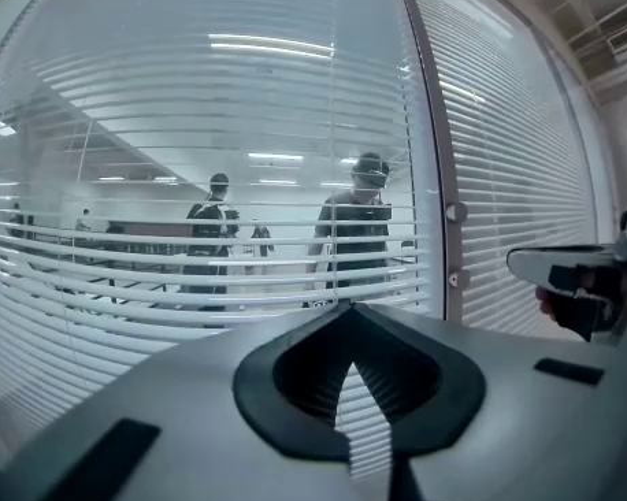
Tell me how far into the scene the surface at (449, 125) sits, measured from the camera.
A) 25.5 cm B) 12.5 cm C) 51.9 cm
A) 25.5 cm
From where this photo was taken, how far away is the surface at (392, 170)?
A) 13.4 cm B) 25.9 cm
B) 25.9 cm
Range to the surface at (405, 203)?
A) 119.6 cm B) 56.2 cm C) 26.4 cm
C) 26.4 cm
